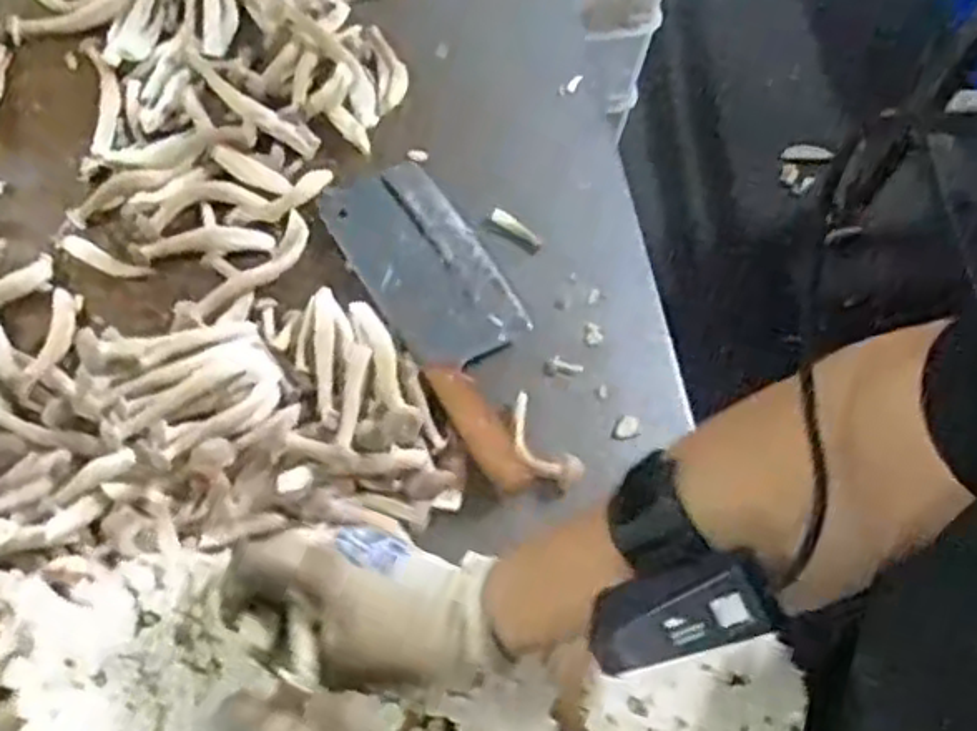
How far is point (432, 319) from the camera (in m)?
0.760
